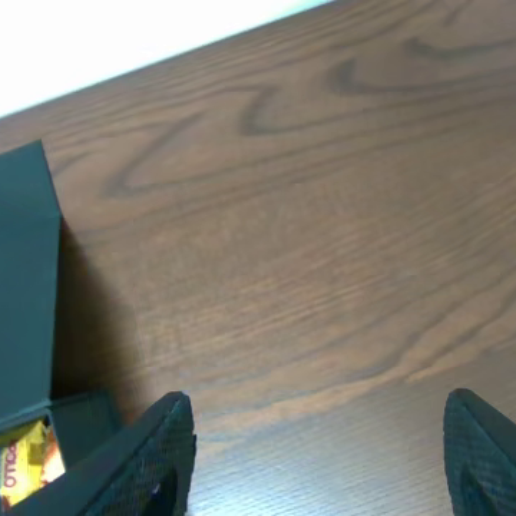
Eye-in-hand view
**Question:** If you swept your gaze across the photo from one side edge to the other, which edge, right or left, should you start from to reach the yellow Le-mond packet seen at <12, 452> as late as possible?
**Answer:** Right.

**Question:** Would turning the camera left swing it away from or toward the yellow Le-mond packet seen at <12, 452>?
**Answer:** Toward.

